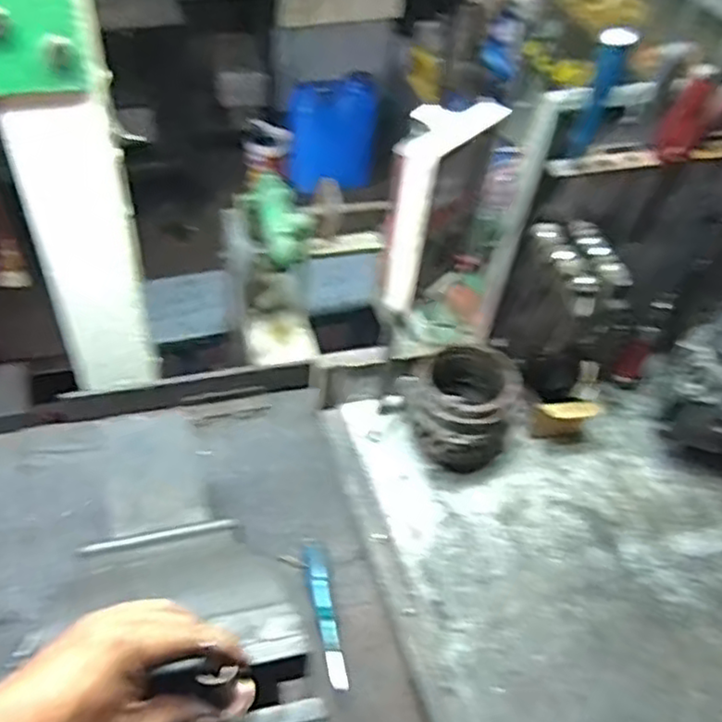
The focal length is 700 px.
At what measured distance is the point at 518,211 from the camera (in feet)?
2.767

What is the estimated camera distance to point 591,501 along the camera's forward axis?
0.908 m

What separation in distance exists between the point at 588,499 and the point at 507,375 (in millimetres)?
197

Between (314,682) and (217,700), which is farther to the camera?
(314,682)

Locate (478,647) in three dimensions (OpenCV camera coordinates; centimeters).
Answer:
(13.0, 31.9, 74.8)

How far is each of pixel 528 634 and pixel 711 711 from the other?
0.202 metres

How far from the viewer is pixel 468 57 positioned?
191.0 centimetres

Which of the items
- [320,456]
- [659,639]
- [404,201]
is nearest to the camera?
[404,201]

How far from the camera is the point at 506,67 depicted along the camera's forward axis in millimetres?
1647

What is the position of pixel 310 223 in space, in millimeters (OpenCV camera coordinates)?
(-85, -216, 1170)

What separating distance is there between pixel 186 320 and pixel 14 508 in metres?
1.002

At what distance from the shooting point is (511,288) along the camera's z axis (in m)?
0.941

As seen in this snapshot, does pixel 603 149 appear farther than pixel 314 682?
Yes

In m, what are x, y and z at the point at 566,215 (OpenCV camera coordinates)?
(0.238, -0.165, 0.873)

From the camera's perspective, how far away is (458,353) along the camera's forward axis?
90.5cm

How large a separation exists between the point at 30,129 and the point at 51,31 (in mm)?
112

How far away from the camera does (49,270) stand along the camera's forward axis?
3.103ft

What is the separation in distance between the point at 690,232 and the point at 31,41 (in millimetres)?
806

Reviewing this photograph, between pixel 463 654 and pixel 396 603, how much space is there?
9.4 cm

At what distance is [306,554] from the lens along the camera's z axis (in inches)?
33.35

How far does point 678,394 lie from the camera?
888 mm

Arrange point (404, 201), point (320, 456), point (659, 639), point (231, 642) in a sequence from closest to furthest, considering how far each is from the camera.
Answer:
point (231, 642), point (404, 201), point (659, 639), point (320, 456)
